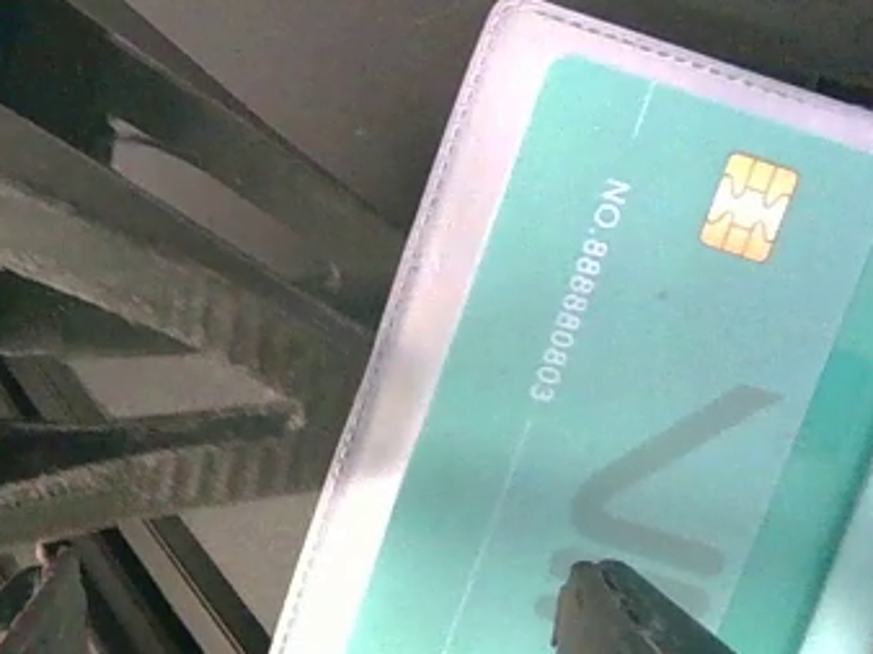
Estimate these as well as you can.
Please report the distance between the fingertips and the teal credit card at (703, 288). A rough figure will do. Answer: My estimate: 0.05 m.
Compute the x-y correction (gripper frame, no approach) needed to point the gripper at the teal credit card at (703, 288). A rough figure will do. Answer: Move the gripper 0.04 m right and 0.02 m up.
